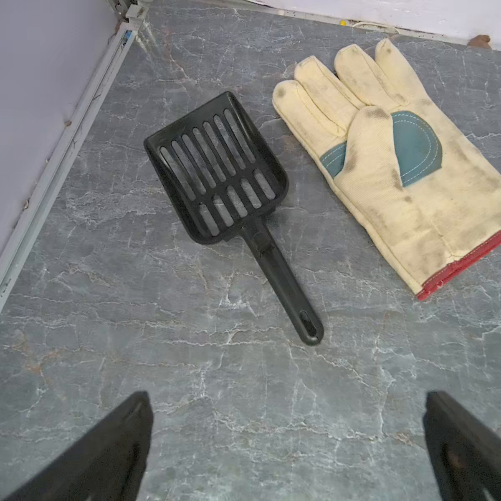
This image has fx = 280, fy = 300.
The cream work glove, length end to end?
9.8 in

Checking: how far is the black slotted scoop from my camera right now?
11.2 in

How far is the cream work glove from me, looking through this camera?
10.6 in

